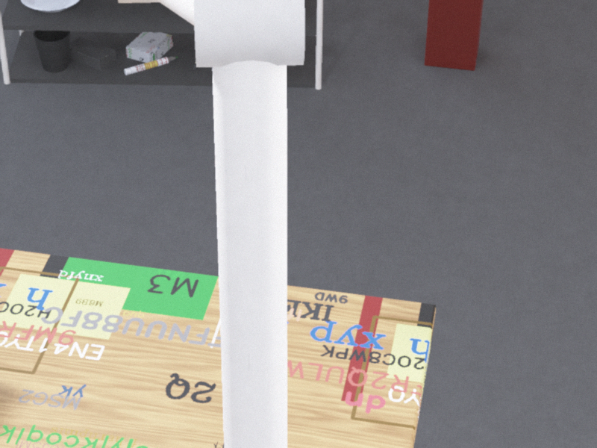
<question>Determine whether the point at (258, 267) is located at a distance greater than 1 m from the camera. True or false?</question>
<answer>False</answer>
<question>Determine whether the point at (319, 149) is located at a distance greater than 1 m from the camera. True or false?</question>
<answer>True</answer>
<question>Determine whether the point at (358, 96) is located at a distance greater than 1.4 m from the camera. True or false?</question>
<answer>True</answer>
